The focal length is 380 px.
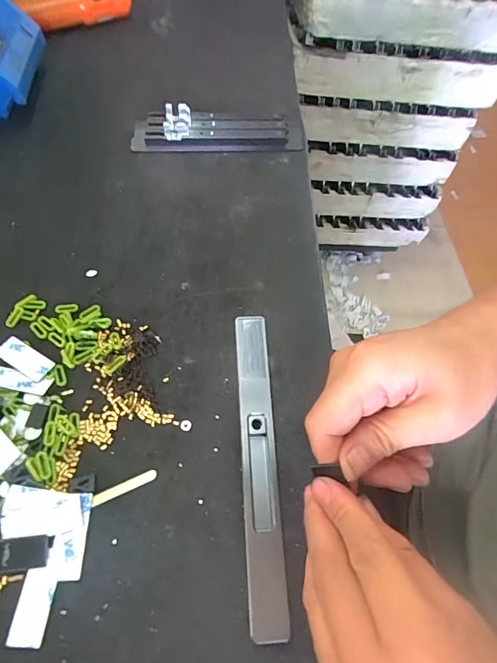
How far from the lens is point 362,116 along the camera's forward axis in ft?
2.928

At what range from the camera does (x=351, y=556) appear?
183 millimetres

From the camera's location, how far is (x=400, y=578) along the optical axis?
16.3cm

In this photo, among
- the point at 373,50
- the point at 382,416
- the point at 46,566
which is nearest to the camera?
the point at 382,416

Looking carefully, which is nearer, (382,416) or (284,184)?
(382,416)

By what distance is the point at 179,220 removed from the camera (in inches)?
16.08

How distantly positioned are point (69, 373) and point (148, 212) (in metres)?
0.191

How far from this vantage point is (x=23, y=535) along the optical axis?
252 mm

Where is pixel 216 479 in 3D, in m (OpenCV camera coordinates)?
(-0.023, 0.108, 0.281)

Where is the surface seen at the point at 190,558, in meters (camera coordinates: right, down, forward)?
(-0.039, 0.150, 0.255)

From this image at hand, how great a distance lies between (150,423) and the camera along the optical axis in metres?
0.298

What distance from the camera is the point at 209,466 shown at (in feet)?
0.937

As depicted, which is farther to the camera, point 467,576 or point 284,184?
point 284,184

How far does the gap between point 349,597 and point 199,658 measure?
0.403 ft

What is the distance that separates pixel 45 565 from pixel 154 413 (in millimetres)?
116

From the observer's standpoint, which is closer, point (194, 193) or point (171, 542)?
point (171, 542)

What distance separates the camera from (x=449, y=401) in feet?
0.659

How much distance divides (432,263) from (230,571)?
129.3cm

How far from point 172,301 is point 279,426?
0.488 feet

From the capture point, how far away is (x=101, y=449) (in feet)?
0.941

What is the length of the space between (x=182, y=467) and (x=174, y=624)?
9.3cm

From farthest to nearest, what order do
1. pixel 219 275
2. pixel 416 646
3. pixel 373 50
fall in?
pixel 373 50, pixel 219 275, pixel 416 646

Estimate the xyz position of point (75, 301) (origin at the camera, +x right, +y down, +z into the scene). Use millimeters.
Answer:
(-157, -27, 350)
